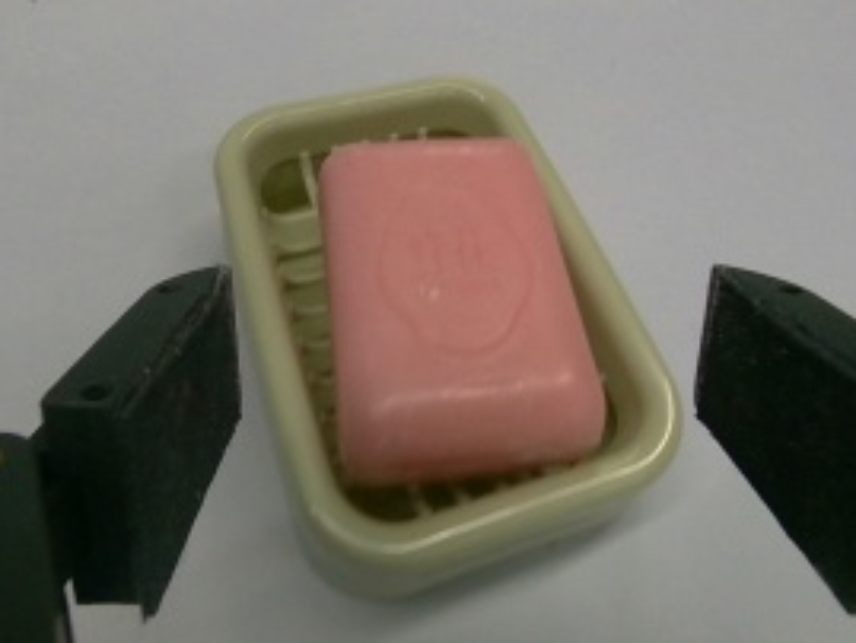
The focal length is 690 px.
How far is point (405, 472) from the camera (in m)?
0.135
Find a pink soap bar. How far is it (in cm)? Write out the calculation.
Location: (466, 383)
Edge pixels: (332, 317), (573, 299)
Apparent span = √((573 − 332)² + (317 − 299)²) = 242 px
Actual span ≈ 5.1 cm
Distance = focal length × actual span / apparent span = 690 × 5.1 / 242 = 14.5 cm
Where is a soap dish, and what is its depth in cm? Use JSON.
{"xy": [392, 539], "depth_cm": 12.9}
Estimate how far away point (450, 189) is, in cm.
15.9
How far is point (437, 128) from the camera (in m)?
0.200
